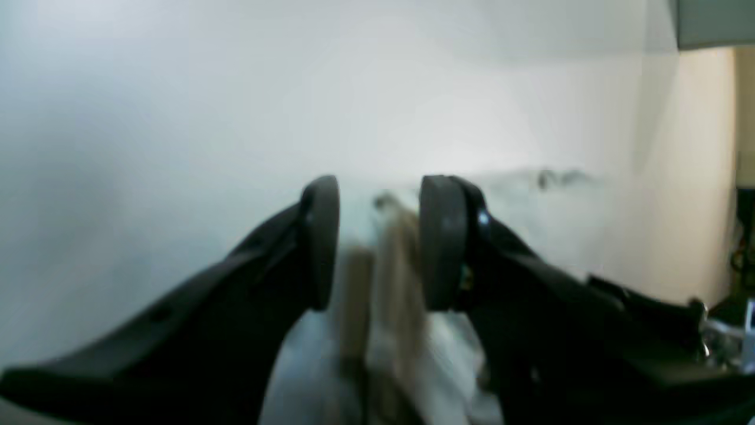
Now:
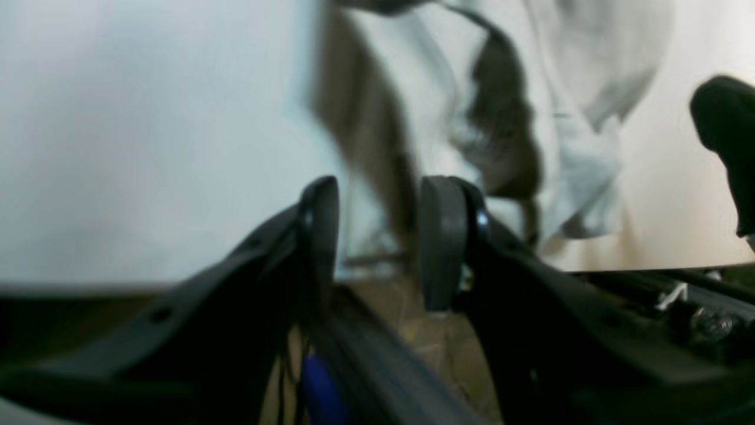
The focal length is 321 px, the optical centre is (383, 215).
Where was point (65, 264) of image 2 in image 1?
out of view
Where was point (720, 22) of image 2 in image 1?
[653, 157]
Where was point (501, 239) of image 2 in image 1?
on the gripper
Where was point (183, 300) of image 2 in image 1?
on the gripper
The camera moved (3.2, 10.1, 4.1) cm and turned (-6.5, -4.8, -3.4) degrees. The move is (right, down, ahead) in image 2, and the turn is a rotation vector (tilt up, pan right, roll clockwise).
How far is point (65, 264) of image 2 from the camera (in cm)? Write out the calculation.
In image 1: out of view, so can't triangulate
Depth ~ 11.0 cm
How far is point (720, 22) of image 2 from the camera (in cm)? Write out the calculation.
In image 1: (653, 157)
Lens distortion: too large to triangulate
Depth ~ 31.3 cm
